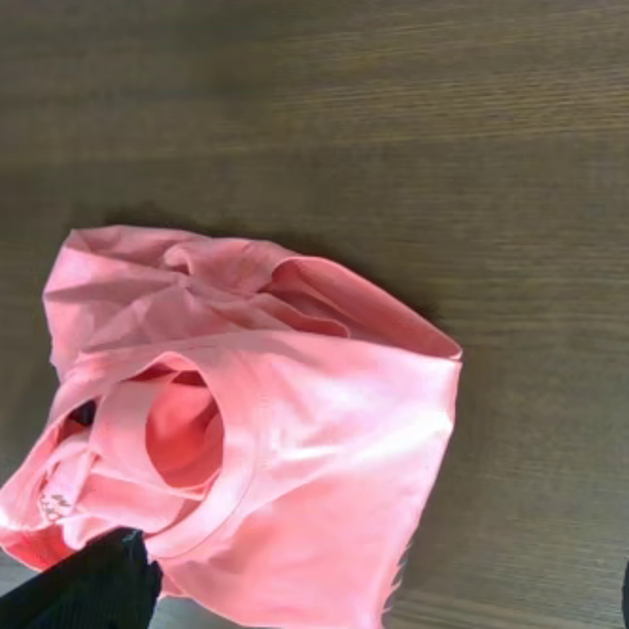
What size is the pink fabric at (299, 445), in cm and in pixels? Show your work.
Real span ≈ 17.8 cm
Endpoints: (61, 381), (433, 481)
Span in pixels = √((433 − 61)² + (481 − 381)²) = 385 px
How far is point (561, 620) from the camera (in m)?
0.305
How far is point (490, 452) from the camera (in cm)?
31.2
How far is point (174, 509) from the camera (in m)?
0.294
